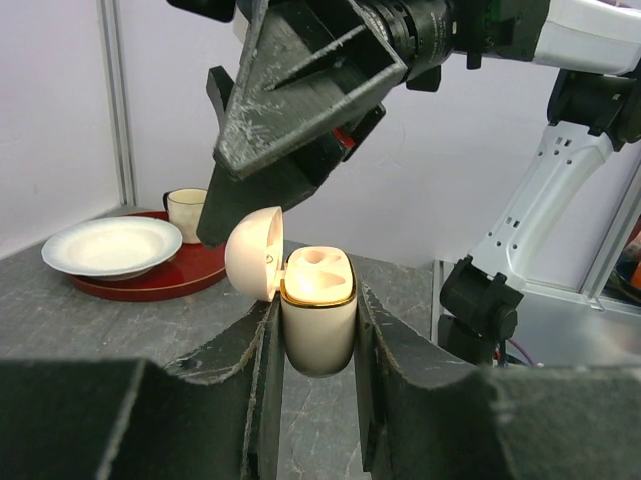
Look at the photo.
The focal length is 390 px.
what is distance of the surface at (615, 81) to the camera 40.1cm
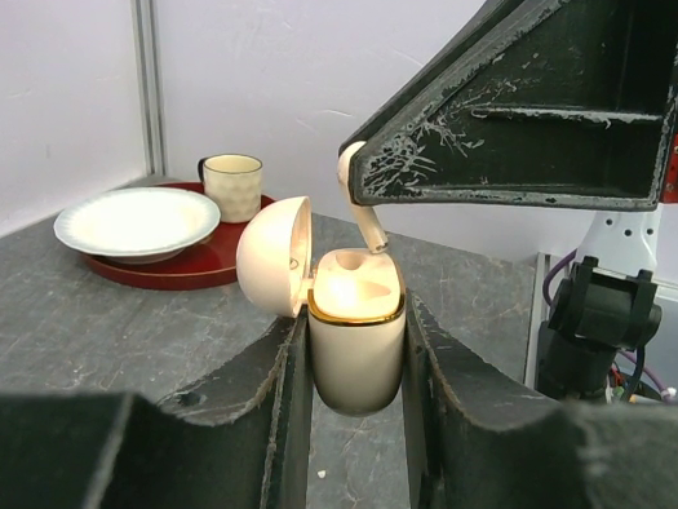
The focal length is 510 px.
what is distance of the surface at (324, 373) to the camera 11.4cm
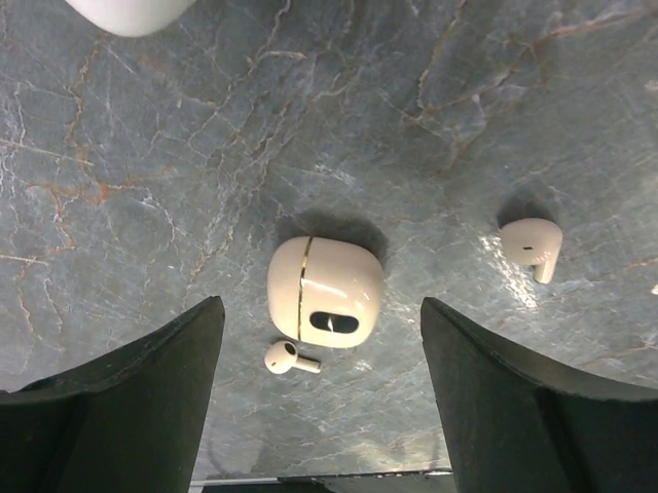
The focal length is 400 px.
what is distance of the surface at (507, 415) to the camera 7.8cm
